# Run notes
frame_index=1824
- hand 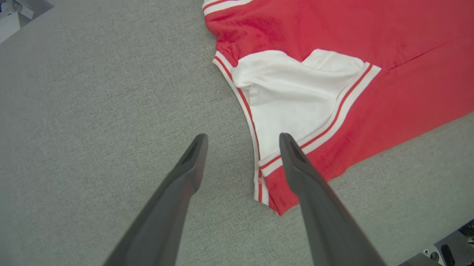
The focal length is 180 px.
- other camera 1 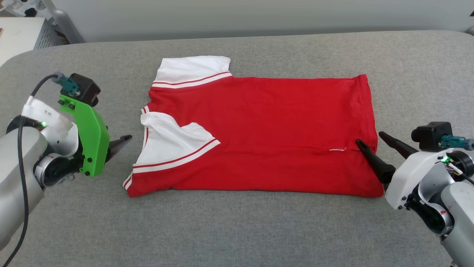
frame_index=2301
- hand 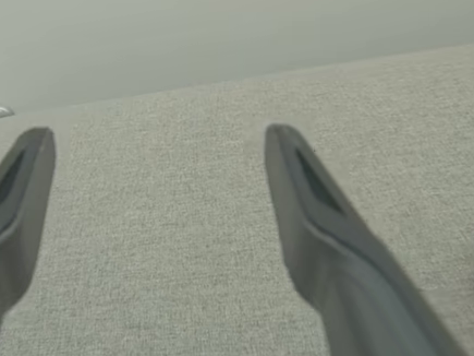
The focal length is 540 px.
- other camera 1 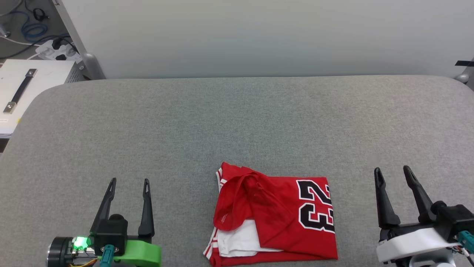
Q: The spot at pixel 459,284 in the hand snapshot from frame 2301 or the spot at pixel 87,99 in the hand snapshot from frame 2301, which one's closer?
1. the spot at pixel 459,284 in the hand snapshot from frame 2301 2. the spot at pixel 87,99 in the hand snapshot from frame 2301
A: 1
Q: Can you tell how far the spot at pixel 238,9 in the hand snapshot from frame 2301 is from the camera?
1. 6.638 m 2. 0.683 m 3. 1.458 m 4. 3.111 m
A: 2
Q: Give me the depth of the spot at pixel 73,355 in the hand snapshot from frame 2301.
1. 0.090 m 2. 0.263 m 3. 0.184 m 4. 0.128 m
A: 2
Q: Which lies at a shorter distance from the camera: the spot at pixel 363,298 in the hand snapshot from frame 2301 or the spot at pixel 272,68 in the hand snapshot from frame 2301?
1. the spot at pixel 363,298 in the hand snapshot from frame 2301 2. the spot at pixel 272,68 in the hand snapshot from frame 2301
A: 1
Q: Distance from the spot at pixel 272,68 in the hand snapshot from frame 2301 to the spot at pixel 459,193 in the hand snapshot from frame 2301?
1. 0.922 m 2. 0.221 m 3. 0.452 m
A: 3
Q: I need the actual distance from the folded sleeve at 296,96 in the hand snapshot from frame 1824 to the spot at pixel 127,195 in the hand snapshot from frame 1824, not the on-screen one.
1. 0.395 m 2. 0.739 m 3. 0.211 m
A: 3
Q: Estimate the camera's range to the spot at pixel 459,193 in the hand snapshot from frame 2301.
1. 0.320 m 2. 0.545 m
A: 1
